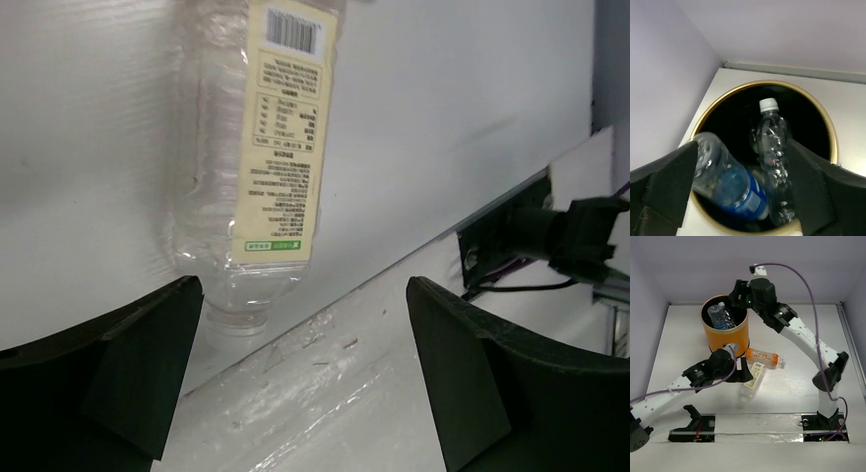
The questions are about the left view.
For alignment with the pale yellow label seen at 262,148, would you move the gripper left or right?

For the pale yellow label seen at 262,148, it's left.

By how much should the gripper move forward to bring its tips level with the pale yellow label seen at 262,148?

8.3 cm or so.

